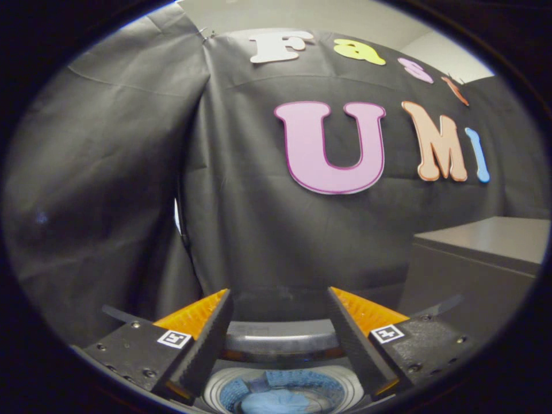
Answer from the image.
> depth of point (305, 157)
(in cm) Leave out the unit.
34.1
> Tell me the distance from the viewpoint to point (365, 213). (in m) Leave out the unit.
0.336
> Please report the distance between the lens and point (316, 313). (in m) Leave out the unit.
0.343
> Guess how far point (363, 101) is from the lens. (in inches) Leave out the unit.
12.4
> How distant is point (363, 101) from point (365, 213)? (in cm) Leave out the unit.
28.0
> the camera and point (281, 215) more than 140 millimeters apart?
Yes
